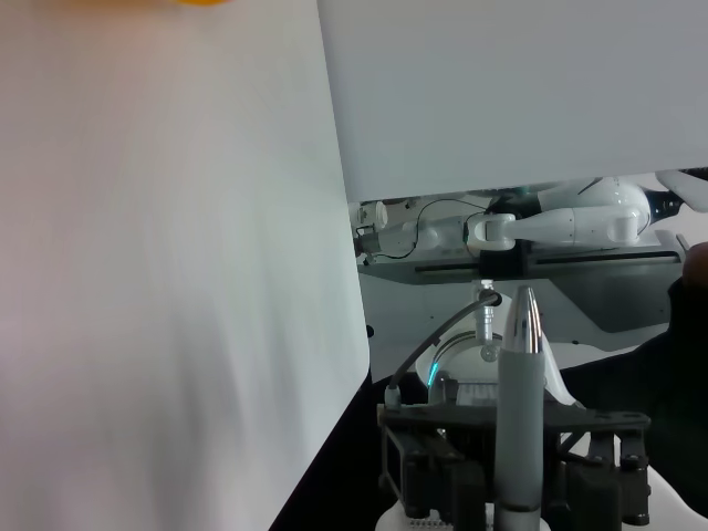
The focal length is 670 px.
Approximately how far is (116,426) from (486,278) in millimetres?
1736

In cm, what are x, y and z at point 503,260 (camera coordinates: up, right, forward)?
(2.3, 46.2, 197.4)

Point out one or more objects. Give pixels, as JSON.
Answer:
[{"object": "pen", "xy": [518, 420]}]

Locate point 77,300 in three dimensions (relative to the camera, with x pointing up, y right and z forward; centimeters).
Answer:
(-1.6, -13.6, 34.5)

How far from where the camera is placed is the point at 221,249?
48.5 cm

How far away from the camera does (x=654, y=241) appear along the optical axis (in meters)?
1.941

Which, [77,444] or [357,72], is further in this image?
[357,72]

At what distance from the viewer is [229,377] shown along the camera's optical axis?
484mm

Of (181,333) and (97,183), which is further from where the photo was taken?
(181,333)

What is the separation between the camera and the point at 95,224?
0.362 metres

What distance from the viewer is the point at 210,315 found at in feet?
1.524

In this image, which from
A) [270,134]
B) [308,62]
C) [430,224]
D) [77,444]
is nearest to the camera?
[77,444]

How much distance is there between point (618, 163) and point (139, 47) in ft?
1.593

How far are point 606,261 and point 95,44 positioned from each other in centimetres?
178.1

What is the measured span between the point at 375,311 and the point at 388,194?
139.8 cm

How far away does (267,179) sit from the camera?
0.565 metres

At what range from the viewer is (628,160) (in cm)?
68.2

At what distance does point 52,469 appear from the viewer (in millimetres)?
322
